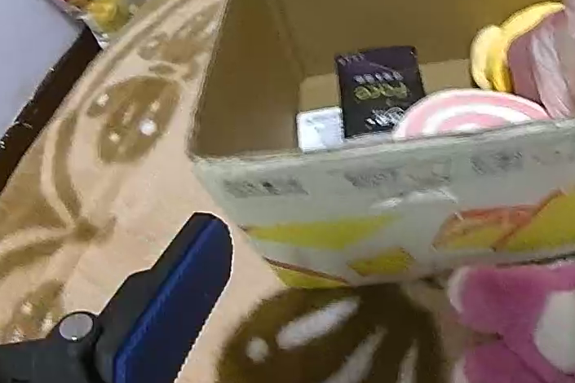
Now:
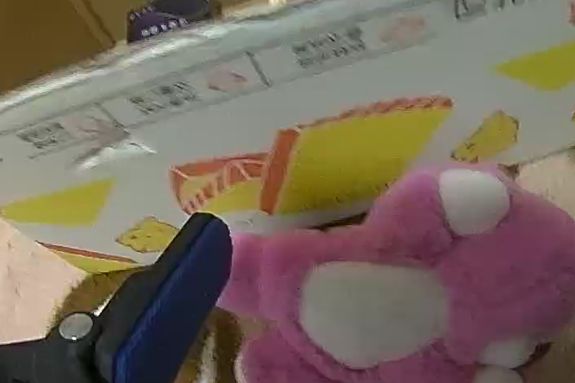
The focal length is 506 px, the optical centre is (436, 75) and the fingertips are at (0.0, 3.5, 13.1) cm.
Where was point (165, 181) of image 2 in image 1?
[441, 221]
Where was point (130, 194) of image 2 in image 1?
[402, 228]
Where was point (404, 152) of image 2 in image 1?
out of view
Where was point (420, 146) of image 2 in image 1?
out of view
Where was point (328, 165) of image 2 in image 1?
[559, 218]
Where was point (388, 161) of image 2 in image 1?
out of view
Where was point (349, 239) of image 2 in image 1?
out of view
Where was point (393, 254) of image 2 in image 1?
out of view
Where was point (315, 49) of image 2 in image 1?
out of view
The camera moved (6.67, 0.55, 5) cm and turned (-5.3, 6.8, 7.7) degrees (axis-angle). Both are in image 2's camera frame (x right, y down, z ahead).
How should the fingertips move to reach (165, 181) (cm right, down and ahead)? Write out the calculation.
Same point in image 1: (441, 221)
Lens distortion: too large to triangulate
Depth ≈ 13.2 cm
Right of the camera ≈ -8.0 cm
Down from the camera ≈ 3.2 cm
Offset = (right, down, depth) − fingertips = (-8.0, 3.2, 13.2) − (0.0, 3.5, 13.1) = (-8.0, -0.3, 0.1) cm
Is that point where the fingertips would close? no
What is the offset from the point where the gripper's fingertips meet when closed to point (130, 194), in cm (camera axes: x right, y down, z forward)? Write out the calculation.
Same point in image 1: (402, 228)
Lens distortion: too large to triangulate
Depth ≈ 13.1 cm
Right of the camera ≈ -9.4 cm
Down from the camera ≈ 3.7 cm
Offset = (right, down, depth) − fingertips = (-9.4, 3.7, 13.1) − (0.0, 3.5, 13.1) = (-9.4, 0.2, 0.0) cm
Is that point where the fingertips would close? no
